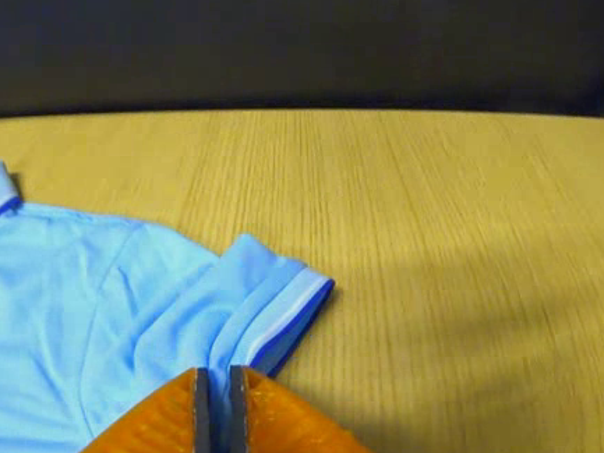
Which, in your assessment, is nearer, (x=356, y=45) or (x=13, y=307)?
(x=13, y=307)

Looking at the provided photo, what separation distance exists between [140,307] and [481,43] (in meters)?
0.287

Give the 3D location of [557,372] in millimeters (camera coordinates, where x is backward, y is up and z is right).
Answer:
(-170, -78, 119)

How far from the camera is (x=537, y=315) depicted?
0.193 m

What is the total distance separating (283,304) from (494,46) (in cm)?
25.2

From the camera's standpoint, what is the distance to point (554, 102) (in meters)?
0.321

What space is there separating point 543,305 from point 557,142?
0.168 metres

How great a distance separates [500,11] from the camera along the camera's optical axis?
25.3 centimetres

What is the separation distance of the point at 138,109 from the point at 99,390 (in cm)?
23.6

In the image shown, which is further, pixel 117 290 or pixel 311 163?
pixel 311 163

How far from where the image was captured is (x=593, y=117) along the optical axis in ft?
1.118

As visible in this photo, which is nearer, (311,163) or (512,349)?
(512,349)

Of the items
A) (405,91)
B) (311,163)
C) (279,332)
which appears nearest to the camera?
(279,332)

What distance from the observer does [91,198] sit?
242 mm

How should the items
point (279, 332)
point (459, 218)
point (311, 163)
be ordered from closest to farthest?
point (279, 332) < point (459, 218) < point (311, 163)

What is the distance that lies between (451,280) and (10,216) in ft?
0.832

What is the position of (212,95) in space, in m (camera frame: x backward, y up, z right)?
(-0.300, 0.105, -0.062)

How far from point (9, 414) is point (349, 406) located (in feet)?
0.463

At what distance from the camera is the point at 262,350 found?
0.532 ft

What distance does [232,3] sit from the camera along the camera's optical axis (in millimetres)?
242

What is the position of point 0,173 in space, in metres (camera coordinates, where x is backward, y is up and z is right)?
(-0.251, 0.037, -0.203)

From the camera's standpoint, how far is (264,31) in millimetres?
261

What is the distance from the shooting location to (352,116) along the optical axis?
311 millimetres
